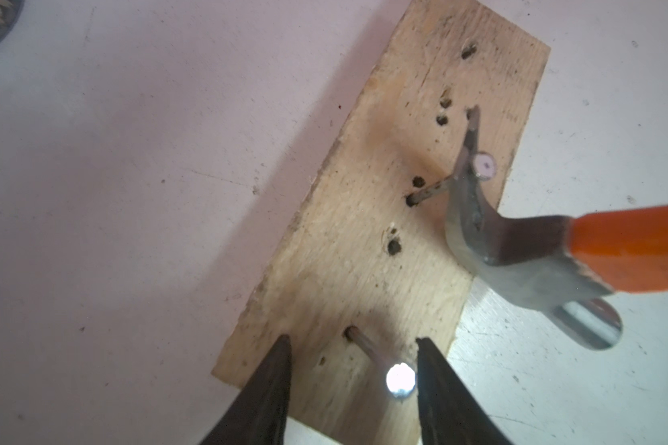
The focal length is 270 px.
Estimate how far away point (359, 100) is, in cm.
12.2
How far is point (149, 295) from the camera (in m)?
0.129
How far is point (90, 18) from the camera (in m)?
0.149
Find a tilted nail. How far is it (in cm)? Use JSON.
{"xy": [432, 187], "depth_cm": 11.3}
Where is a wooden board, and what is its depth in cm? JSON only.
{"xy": [340, 233], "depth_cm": 10.9}
